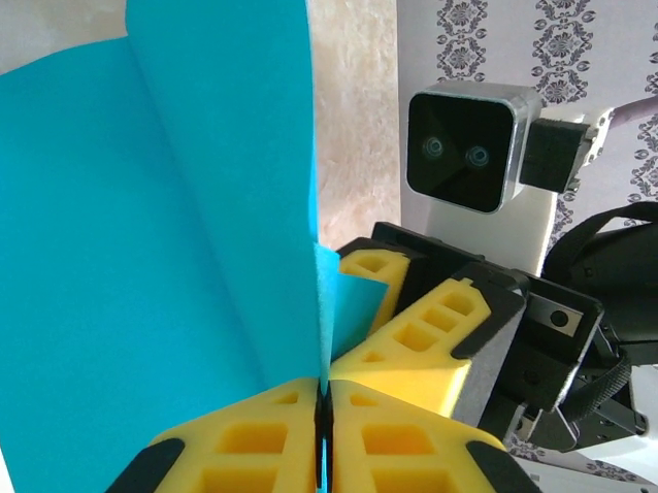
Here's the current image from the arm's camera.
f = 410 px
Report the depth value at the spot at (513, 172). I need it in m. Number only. 0.143
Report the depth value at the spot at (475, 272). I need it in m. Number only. 0.145
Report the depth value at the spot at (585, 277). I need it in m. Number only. 0.196
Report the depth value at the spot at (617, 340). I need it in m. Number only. 0.198
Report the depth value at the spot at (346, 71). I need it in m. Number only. 0.429
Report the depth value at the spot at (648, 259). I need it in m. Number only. 0.181
